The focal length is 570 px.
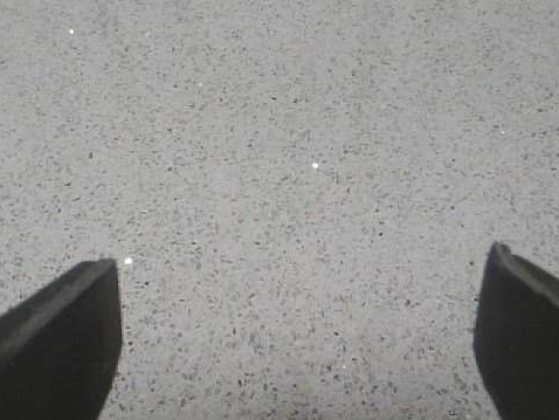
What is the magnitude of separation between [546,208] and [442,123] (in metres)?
0.076

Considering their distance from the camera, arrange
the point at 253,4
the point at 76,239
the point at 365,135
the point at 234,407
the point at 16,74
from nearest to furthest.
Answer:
the point at 234,407 → the point at 76,239 → the point at 365,135 → the point at 16,74 → the point at 253,4

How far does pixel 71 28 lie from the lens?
39.8cm

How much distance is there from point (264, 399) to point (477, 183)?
0.163 m

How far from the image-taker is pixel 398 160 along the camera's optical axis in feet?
1.082

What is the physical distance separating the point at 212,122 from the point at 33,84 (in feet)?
0.402

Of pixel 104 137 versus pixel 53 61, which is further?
pixel 53 61

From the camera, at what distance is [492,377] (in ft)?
0.343

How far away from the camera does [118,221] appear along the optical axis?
0.317 m

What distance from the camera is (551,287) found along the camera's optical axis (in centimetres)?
9.0

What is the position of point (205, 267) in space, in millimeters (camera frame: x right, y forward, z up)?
(-38, 301, -29)

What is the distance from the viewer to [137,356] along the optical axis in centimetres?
27.9

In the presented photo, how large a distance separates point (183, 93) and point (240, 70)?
0.040 meters

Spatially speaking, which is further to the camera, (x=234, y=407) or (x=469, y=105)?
(x=469, y=105)

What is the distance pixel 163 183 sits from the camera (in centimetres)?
32.8

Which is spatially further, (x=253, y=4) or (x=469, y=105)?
(x=253, y=4)

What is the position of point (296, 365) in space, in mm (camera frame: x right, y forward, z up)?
(8, 274, -72)

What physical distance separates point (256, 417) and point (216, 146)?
152 millimetres

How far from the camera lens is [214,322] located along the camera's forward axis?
28.6 centimetres

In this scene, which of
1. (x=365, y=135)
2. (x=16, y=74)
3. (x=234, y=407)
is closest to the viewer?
(x=234, y=407)

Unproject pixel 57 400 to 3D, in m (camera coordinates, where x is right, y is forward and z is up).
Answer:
(-0.032, 0.087, -0.027)

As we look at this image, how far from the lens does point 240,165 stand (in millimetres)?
332

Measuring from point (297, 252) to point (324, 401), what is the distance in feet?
0.244
